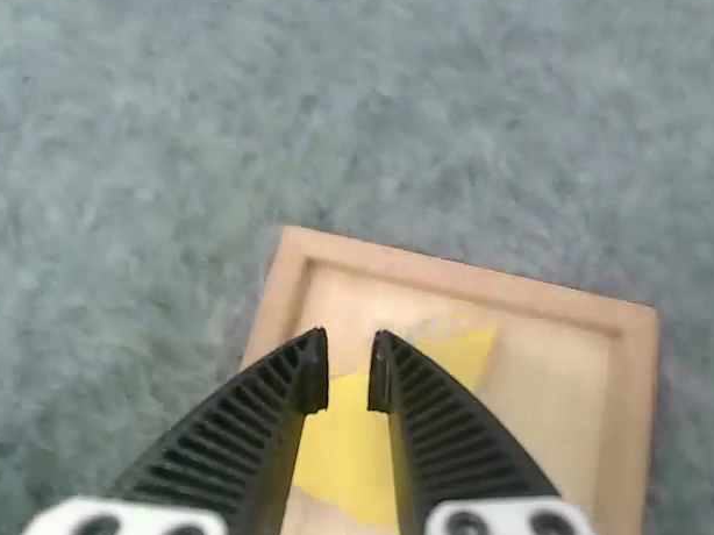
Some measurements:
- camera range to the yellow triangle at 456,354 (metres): 0.169
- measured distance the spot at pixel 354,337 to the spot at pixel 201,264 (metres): 0.061
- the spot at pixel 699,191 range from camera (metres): 0.183
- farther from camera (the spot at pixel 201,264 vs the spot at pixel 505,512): spot at pixel 201,264
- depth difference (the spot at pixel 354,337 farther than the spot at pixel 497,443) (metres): 0.083
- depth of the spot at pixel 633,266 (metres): 0.177
